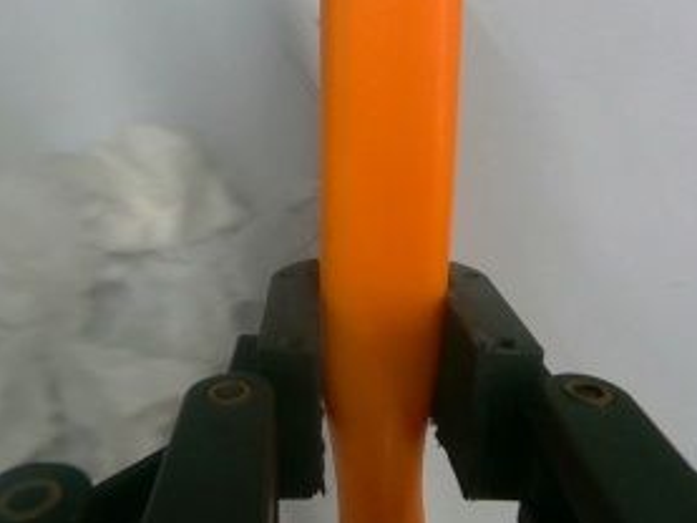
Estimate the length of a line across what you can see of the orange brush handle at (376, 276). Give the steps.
Real span ≈ 2.0 cm
Endpoints: (323, 276), (446, 276)
Span in the image = 446 − 323 = 123 px
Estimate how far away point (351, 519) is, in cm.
9.9
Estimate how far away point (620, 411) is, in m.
0.067
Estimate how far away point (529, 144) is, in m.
0.186
